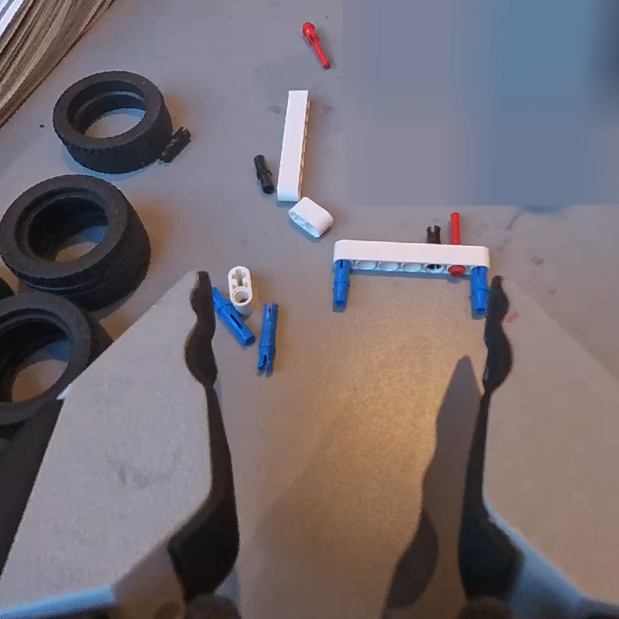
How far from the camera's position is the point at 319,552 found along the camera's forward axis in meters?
0.149

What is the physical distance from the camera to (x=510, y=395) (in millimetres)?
88

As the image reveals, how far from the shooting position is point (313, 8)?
0.258 meters

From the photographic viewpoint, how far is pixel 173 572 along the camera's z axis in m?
0.067

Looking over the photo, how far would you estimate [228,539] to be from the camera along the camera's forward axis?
78 mm

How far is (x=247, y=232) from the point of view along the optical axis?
7.94 inches

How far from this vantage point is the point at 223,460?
0.079 m

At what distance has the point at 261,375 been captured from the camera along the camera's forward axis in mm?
175

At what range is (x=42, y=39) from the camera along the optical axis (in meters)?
0.238
